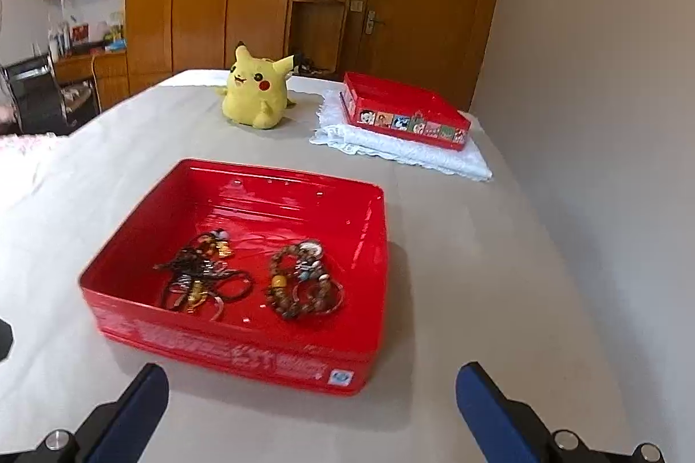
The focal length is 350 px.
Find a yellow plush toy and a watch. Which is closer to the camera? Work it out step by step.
Yellow plush toy: pixel (257, 90), depth ~ 56.3 cm
Watch: pixel (305, 282), depth ~ 34.8 cm
Comparison: 34.8 < 56.3
Closer: watch
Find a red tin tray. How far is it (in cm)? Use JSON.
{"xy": [231, 348], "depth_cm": 24.6}
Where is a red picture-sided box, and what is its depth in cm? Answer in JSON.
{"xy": [403, 116], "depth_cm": 60.2}
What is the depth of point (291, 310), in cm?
32.0
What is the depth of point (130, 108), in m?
0.707
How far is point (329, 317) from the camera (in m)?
0.327
